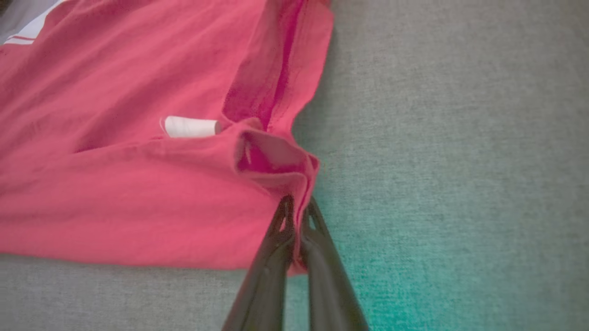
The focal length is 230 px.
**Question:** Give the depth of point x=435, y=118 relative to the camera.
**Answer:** Point x=435, y=118 lies at roughly 114 mm from the camera.

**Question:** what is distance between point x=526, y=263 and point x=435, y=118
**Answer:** As the crow flies, point x=526, y=263 to point x=435, y=118 is 76 mm.

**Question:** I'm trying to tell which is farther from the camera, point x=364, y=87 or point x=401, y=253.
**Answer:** Between point x=364, y=87 and point x=401, y=253, the object deeper in the scene is point x=364, y=87.

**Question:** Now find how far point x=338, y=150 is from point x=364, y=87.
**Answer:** The real-world distance between point x=364, y=87 and point x=338, y=150 is approximately 40 mm.

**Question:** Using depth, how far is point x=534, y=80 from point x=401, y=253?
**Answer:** The distance separating point x=534, y=80 and point x=401, y=253 is roughly 113 mm.

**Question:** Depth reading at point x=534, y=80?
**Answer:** From where the picture was taken, point x=534, y=80 is about 109 mm away.

